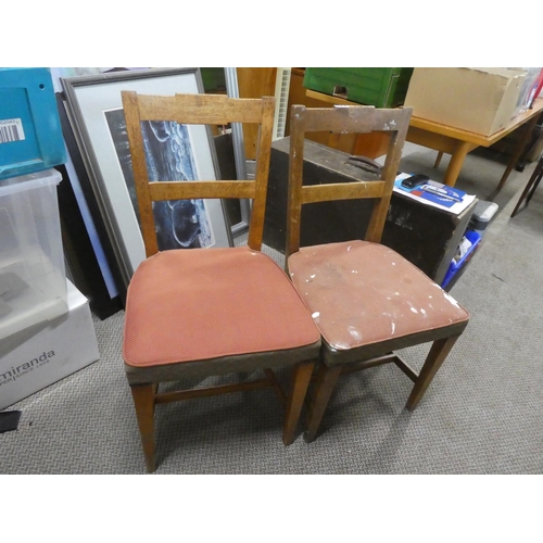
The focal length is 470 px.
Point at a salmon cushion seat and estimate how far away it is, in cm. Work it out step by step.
Position in the image: (212, 307)
Edge pixels: (125, 314), (303, 303)
Size in pixels = √((303 − 125)² + (314 − 303)²) = 178 px
True size ≈ 41.3 cm
Distance = focal length × true size ÷ size in pixels = 470 × 41.3 ÷ 178 = 109.1 cm
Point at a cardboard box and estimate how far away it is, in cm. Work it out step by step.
Position in the image: (466, 97)
Edge pixels: (406, 95), (517, 99)
Size in pixels = √((517 − 406)² + (99 − 95)²) = 111 px
True size ≈ 39.7 cm
Distance = focal length × true size ÷ size in pixels = 470 × 39.7 ÷ 111 = 168.1 cm
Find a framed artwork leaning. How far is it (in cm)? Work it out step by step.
Position in the image: (161, 162)
Edge pixels: (106, 73), (182, 247)
Size in pixels = √((182 − 106)² + (247 − 73)²) = 190 px
True size ≈ 60.7 cm
Distance = focal length × true size ÷ size in pixels = 470 × 60.7 ÷ 190 = 150.2 cm
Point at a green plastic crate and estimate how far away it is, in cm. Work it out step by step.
Position in the image: (362, 84)
Edge pixels: (304, 79), (406, 88)
Size in pixels = √((406 − 304)² + (88 − 79)²) = 102 px
True size ≈ 40.4 cm
Distance = focal length × true size ÷ size in pixels = 470 × 40.4 ÷ 102 = 186.2 cm
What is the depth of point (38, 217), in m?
1.164
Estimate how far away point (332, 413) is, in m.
1.398
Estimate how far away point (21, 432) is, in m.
1.288
